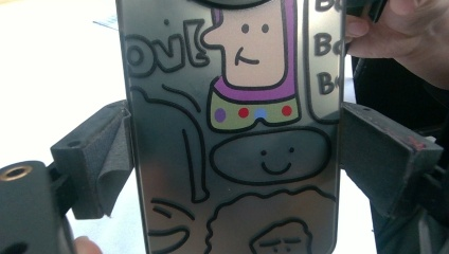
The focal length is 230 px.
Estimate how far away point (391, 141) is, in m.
0.07
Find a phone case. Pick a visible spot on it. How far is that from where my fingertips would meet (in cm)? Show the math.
Where the fingertips would meet: pixel (234, 117), depth ~ 10.8 cm
Phone case: pixel (233, 66), depth ~ 7.5 cm
Forward = object depth - fingertip depth = 7.5 - 10.8 = -3.3 cm
Right of the fingertips ~ -0.2 cm
Down from the fingertips ~ -1.5 cm
Distance = sqrt(forward**2 + right**2 + down**2) = sqrt((-3.3)**2 + (-0.2)**2 + (-1.5)**2) = 3.6 cm
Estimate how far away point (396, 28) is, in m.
0.20
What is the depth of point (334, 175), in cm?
8.8
